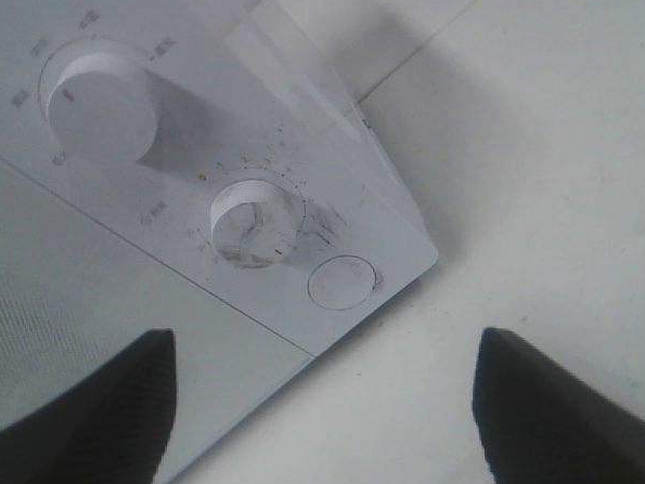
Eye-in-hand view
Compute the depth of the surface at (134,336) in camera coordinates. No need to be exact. 0.27 m
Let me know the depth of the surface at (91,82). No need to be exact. 0.19 m
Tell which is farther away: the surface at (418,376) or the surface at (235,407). the surface at (235,407)
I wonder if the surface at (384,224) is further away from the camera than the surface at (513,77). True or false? false
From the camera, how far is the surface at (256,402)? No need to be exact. 0.32 m
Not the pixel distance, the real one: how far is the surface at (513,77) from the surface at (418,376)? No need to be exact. 0.21 m
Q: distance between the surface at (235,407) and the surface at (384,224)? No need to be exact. 0.14 m
